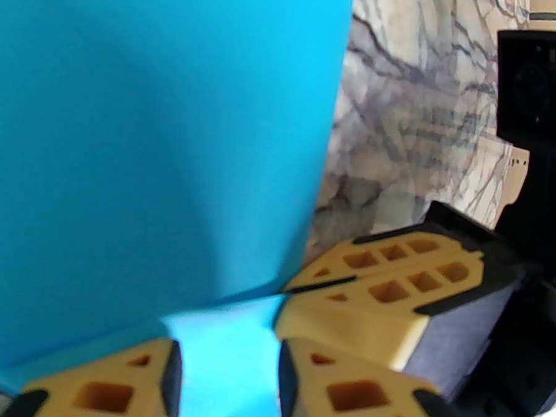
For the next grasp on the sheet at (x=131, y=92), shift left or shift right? Left, that's it.
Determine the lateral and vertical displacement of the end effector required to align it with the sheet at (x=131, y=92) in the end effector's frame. Go 1.1 cm left and 5.9 cm up.
